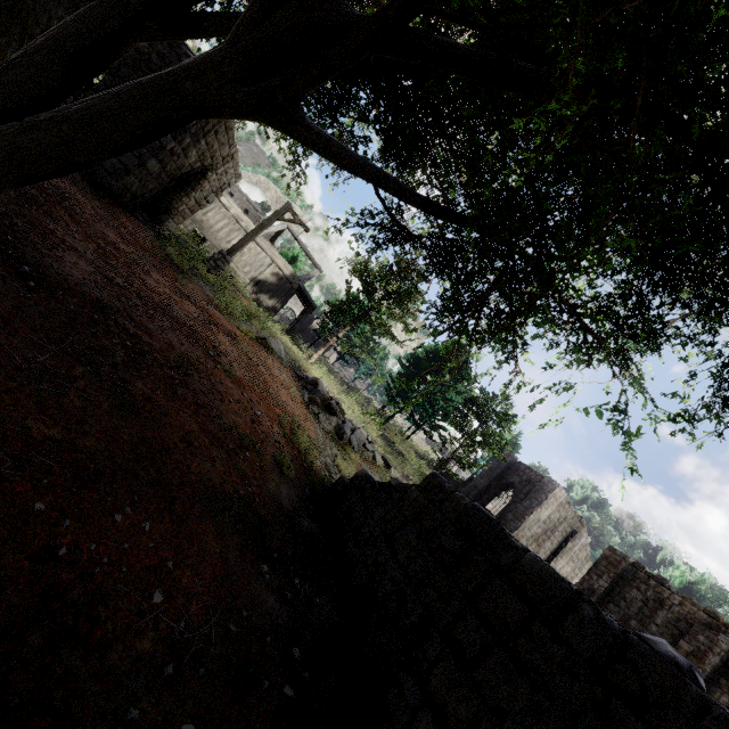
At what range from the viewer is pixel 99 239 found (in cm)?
823

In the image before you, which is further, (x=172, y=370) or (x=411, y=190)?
(x=172, y=370)

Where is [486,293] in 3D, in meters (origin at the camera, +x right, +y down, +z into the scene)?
(0.90, -0.52, 2.69)

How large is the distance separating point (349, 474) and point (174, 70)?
31.7ft

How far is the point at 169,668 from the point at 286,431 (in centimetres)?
584

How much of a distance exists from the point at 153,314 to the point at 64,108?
4904 mm

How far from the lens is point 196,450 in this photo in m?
4.89

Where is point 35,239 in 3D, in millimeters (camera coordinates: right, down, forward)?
(-5244, -1990, 5816)

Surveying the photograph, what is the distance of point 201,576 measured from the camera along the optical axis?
361cm

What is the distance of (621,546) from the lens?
77.4 metres

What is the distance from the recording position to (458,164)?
4207 mm

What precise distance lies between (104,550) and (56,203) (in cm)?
790

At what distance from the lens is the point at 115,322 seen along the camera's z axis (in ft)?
18.3

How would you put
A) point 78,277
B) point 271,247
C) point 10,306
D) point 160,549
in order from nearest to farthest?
point 160,549, point 10,306, point 78,277, point 271,247

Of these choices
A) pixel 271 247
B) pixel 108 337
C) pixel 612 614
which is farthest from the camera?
pixel 271 247

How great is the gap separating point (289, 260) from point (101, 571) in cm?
4555

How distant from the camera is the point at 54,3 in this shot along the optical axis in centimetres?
559

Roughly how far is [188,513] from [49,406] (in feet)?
5.64

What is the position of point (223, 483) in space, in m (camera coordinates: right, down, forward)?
(-1.91, 1.62, 4.96)

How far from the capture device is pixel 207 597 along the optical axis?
353 centimetres

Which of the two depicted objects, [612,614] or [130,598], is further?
[612,614]

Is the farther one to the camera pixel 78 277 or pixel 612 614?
pixel 612 614

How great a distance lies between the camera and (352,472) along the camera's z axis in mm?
10734
